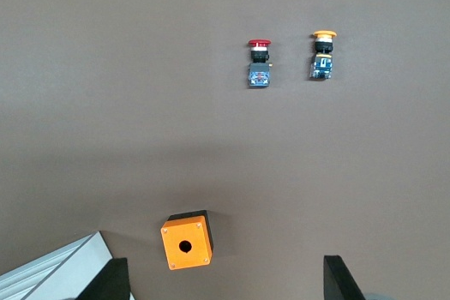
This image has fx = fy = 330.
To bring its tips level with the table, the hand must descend forty-four centimetres.
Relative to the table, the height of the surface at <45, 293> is nineteen centimetres.
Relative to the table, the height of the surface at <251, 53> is two centimetres.
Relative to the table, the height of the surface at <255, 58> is two centimetres.
